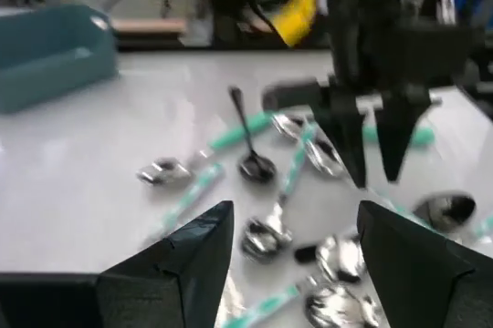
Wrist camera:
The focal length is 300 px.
Input: Which horizontal direction in the camera image points from the mint-green-handled spoon @ (168,172) toward the shiny spoon @ (267,238): left or right?
Output: right
Input: Treating the picture as a map oriented with north at the top, which is further south: the mint-green-handled spoon @ (168,172) or the striped handle @ (257,313)?
Output: the striped handle
Input: If you crop this photo a little at a time from the bottom edge, which of the striped handle @ (257,313) or the mint-green-handled spoon @ (168,172) gets cut off first?
Output: the striped handle
Input: Which side of the mint-green-handled spoon @ (168,172) would you tap to send it toward the middle of the picture, right or left?
Output: left
